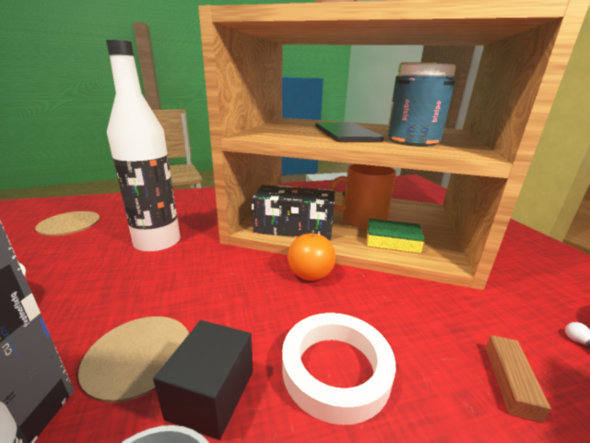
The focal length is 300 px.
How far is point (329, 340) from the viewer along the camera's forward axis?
0.339 m

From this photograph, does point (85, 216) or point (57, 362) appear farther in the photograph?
point (85, 216)

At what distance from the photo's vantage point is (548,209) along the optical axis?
3.772 ft

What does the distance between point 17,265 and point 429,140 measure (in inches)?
18.27

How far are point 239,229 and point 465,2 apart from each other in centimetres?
42.9

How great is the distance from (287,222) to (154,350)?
0.883 ft

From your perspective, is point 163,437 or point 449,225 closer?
point 163,437

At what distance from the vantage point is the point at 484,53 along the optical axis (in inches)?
20.97

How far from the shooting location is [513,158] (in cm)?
35.5

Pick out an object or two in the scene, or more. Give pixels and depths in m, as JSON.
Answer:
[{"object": "bottle", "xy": [140, 157], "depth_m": 0.433}, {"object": "coaster", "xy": [129, 359], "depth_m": 0.304}]

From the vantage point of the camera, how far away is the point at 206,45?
39.6 cm

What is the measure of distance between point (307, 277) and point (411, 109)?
10.67 inches

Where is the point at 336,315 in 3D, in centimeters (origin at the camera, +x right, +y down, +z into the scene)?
(4.7, 10.6, 34.1)

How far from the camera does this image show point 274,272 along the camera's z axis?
0.452m

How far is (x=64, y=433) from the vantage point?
9.62 inches

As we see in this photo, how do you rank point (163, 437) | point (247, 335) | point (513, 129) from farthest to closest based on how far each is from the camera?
1. point (513, 129)
2. point (247, 335)
3. point (163, 437)

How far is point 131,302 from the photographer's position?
38.5 centimetres

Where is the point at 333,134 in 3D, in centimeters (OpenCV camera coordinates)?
(5.9, -13.4, 46.3)
